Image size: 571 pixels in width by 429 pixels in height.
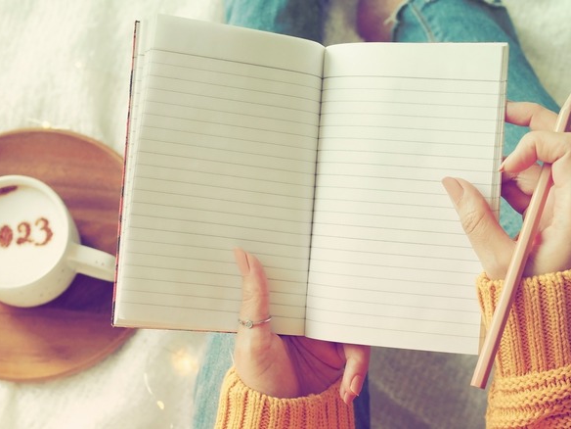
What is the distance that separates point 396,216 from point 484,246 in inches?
2.8

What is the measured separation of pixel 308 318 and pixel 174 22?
26 centimetres

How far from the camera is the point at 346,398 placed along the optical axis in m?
0.51

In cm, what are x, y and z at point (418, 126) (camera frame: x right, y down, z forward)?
(11, -7, 47)

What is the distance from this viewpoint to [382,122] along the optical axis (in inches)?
18.6

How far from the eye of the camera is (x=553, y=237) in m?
0.44

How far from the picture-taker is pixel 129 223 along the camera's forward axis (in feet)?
1.50

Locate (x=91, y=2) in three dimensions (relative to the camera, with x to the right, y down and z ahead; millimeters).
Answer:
(-273, -297, 814)

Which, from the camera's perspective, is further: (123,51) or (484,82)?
(123,51)

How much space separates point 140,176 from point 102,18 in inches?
17.9

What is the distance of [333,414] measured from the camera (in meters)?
0.52

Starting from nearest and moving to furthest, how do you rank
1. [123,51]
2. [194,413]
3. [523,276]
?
[523,276] < [194,413] < [123,51]

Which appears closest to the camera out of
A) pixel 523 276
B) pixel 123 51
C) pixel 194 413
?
pixel 523 276

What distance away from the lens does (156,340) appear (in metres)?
0.72

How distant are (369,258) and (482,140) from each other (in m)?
0.13

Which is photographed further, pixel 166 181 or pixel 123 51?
pixel 123 51

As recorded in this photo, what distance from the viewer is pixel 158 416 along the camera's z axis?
0.72 metres

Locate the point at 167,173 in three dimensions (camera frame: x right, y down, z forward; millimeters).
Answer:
(-94, -32, 462)

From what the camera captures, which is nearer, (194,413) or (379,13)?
(194,413)

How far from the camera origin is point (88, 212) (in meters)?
0.60

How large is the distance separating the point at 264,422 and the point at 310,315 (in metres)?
0.10

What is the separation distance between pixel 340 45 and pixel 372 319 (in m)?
0.23

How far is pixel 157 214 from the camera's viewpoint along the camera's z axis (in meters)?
0.46
